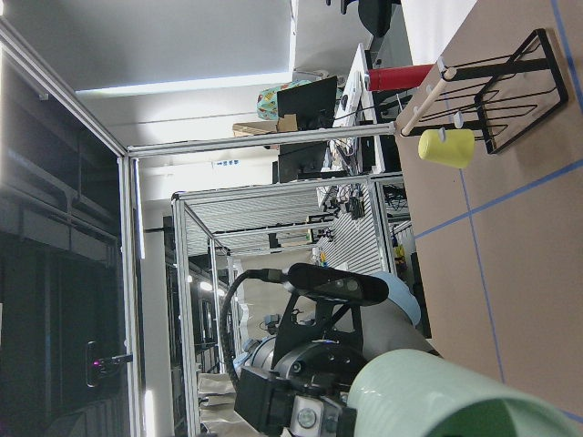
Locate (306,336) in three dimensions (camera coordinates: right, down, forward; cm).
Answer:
(1.3, 10.4, 36.5)

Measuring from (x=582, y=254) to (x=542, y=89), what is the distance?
0.897 ft

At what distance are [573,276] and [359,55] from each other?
186.0 centimetres

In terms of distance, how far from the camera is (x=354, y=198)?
2216mm

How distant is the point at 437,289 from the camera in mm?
1240

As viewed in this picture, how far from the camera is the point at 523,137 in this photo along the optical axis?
756mm

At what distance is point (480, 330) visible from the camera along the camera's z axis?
1.005 meters

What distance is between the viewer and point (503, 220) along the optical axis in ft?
2.797

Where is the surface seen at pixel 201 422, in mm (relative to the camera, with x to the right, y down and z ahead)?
(-398, 913, 1858)

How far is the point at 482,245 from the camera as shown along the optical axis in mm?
948

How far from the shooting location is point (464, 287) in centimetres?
106.1

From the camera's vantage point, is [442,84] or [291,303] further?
[442,84]

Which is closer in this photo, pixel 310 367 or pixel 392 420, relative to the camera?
pixel 392 420

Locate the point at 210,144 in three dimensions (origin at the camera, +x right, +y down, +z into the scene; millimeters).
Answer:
(-273, -246, 1422)

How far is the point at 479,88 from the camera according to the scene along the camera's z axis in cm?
88.3

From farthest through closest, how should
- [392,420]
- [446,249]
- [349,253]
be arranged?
[349,253] > [446,249] > [392,420]

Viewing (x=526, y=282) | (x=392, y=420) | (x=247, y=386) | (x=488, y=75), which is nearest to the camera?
(x=392, y=420)

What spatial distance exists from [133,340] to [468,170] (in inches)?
40.78

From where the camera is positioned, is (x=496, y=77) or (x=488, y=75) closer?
(x=488, y=75)

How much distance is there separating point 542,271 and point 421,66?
78.2cm

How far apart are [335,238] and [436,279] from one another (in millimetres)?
1890

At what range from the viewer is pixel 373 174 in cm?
207.0

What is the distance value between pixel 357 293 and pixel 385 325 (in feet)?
0.259
